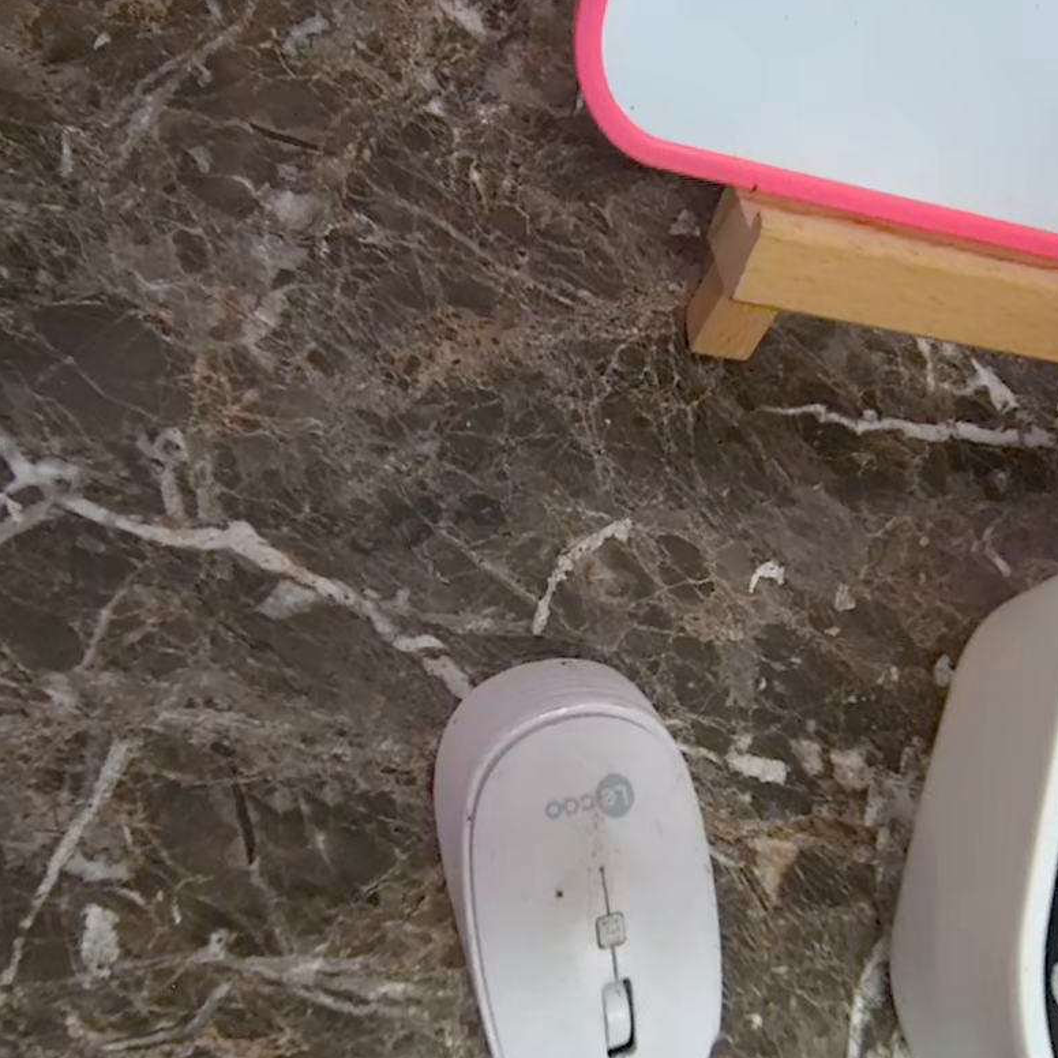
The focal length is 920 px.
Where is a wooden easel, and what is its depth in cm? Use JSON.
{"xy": [815, 263], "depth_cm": 21.0}
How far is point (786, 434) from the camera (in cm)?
26.7
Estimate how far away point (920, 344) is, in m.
0.29
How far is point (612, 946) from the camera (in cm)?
19.6
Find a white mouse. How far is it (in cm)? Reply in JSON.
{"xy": [570, 814], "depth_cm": 19.5}
